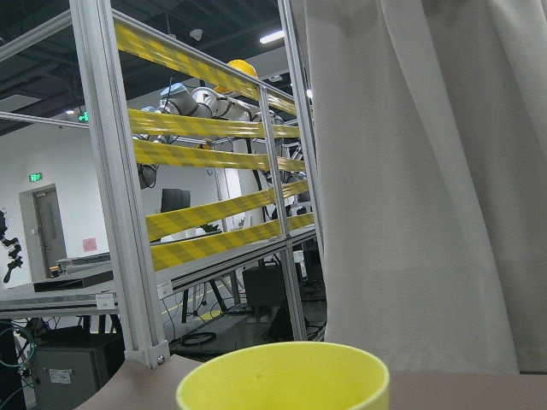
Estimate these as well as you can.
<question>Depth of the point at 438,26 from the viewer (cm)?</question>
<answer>62 cm</answer>
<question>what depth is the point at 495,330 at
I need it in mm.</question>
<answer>577 mm</answer>
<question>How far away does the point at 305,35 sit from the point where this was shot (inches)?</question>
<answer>28 in</answer>
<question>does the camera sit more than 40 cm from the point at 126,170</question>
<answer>Yep</answer>
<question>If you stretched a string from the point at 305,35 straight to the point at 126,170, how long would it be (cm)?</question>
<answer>37 cm</answer>
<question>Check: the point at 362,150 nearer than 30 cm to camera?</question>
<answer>Nope</answer>
